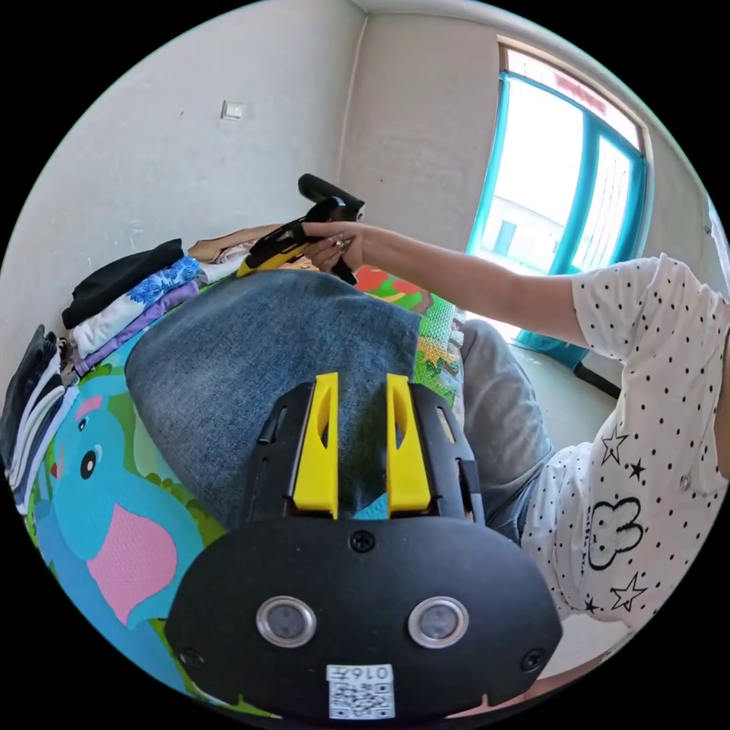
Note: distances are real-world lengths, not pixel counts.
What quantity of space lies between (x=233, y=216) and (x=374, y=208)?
131.0 centimetres

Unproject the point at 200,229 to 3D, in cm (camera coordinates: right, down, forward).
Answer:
(-84.1, -71.5, 73.6)

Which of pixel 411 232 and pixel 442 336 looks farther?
pixel 411 232

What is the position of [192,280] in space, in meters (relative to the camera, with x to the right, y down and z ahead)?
(-0.549, -0.284, 0.505)

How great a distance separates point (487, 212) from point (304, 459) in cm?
231.0

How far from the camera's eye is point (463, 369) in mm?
537

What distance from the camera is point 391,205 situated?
1609mm

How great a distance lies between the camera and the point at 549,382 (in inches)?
67.29

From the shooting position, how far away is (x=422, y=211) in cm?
156.6

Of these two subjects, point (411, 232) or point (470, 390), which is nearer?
point (470, 390)

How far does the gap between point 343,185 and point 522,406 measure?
2.264m

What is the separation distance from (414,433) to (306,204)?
1.940 meters

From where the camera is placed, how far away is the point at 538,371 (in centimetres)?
183.4

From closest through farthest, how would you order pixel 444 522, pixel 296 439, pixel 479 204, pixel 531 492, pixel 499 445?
pixel 444 522 < pixel 296 439 < pixel 531 492 < pixel 499 445 < pixel 479 204

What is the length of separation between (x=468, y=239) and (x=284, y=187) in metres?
1.589

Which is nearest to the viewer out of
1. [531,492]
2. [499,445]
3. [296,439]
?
[296,439]

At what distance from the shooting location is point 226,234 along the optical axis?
2.947 feet

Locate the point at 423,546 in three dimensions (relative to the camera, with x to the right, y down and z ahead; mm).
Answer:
(15, 45, 43)

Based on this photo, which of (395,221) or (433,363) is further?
(395,221)

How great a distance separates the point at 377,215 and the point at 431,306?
5.692ft

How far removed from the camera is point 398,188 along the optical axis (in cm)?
148.2

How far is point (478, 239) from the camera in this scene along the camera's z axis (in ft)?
5.288

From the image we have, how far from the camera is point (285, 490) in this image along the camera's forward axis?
62mm
